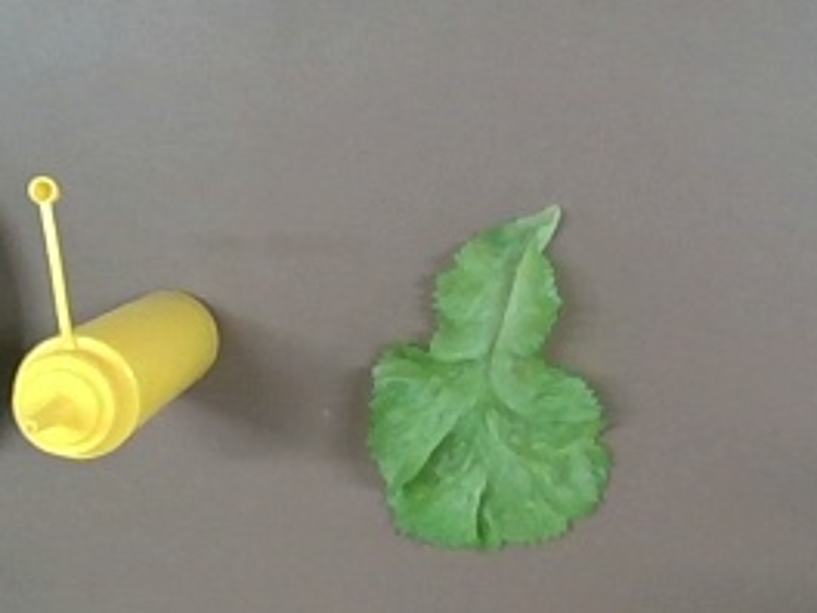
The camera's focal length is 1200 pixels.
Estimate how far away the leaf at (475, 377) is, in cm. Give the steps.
Physical size ≈ 14.0 cm
Edges: (451, 268), (512, 543)
Size in the image = √((512 − 451)² + (543 − 268)²) = 282 px
Distance = focal length × physical size ÷ size in the image = 1200 × 14.0 ÷ 282 = 59.6 cm
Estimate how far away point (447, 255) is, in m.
0.577
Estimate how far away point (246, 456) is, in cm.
59.3
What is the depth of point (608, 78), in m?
0.563
